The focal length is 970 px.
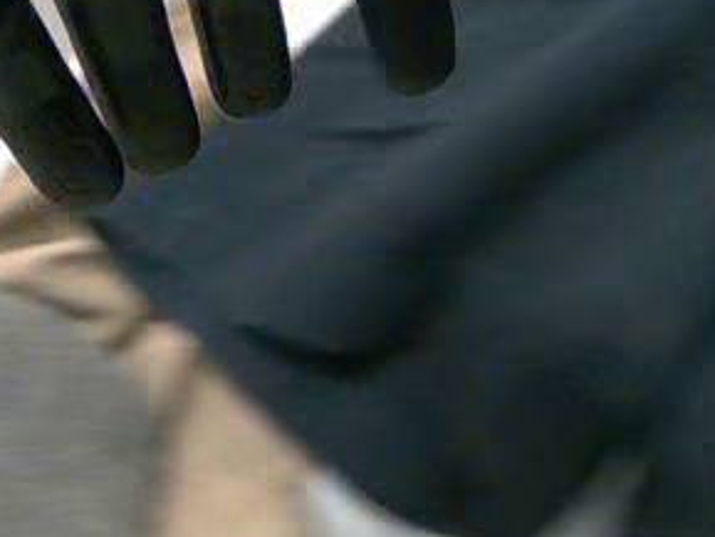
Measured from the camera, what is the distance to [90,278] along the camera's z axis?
15.69 inches

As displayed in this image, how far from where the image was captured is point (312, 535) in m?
0.294

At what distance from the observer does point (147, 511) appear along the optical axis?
0.336 metres

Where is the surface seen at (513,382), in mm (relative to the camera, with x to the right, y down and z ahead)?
(47, 35, 291)

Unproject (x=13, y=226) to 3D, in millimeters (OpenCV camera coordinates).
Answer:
(-153, -18, 439)

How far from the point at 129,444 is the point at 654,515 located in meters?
0.183

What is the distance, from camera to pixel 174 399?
358mm

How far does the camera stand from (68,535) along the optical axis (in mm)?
320

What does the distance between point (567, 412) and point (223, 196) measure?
19.8cm

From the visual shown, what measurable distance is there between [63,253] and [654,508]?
256 mm

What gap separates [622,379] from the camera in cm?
27.4

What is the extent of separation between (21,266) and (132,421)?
0.095 m

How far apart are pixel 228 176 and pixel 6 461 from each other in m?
0.157

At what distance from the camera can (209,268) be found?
39.3 cm

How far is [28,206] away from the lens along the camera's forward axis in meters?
0.446

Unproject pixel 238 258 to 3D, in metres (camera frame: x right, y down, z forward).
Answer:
(-0.047, -0.003, 0.387)

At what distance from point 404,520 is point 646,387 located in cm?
8.0

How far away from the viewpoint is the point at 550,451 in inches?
10.62
